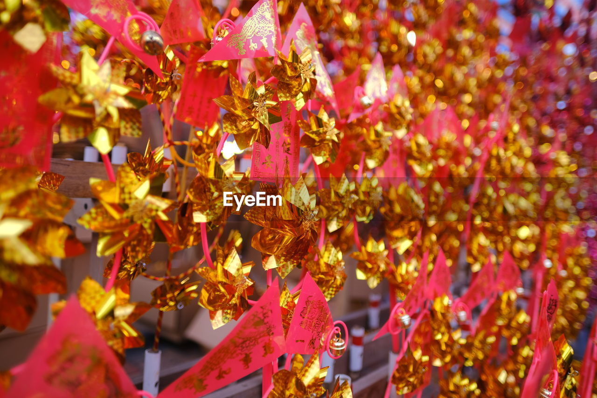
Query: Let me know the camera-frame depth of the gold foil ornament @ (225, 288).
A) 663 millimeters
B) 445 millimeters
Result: B)
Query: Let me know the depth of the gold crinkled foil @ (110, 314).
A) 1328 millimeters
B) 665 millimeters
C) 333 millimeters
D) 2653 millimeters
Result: C)
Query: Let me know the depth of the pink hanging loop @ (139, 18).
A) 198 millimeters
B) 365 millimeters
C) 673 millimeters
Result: B)
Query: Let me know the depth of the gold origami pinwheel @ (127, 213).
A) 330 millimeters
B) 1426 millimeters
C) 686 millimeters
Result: A)
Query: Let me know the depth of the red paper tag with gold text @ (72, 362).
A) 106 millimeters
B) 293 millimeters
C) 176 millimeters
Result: B)
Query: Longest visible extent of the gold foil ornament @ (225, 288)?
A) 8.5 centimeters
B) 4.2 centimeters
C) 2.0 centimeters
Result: A)
